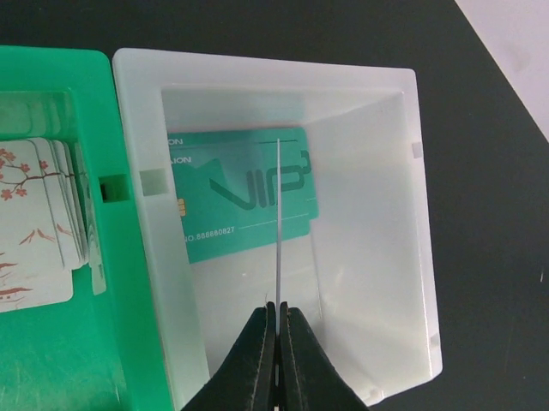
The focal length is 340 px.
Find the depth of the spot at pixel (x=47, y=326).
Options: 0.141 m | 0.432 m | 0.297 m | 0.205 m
0.141 m
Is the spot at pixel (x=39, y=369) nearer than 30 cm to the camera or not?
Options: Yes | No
Yes
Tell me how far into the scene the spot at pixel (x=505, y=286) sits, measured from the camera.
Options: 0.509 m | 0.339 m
0.339 m
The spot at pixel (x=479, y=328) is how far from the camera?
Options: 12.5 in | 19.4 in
12.5 in
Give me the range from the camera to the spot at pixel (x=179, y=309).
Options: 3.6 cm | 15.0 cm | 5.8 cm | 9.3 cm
9.3 cm
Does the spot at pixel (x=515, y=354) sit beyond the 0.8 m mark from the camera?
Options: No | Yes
No
